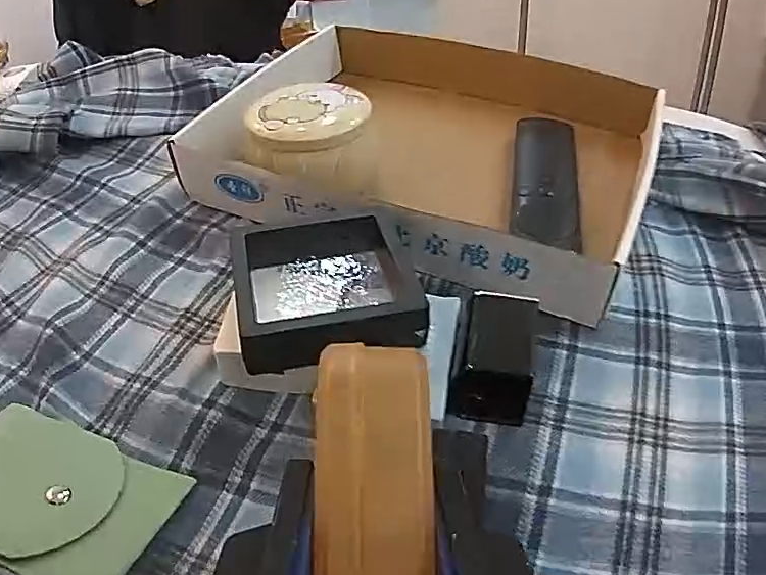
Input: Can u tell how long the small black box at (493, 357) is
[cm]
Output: 4.9 cm
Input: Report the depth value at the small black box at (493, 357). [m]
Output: 0.221 m
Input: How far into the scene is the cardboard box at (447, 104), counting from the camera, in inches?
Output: 16.1 in
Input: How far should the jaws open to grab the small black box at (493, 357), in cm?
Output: 2.9 cm
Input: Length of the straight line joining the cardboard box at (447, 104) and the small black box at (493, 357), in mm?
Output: 247 mm
